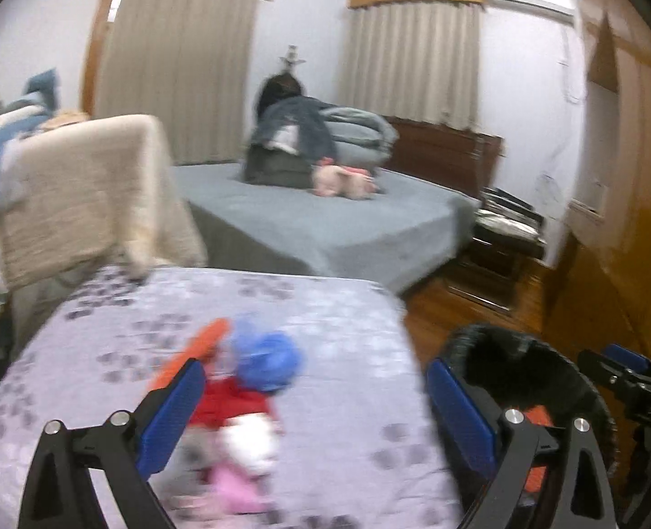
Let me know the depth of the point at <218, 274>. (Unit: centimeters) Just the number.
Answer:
46.2
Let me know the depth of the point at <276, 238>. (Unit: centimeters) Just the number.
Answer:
79.9
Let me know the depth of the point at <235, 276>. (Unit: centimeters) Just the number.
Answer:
46.6
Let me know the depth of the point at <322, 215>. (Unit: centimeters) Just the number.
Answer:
97.4
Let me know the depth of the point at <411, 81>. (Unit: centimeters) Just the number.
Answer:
214.2
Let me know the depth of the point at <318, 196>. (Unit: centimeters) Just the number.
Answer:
126.5
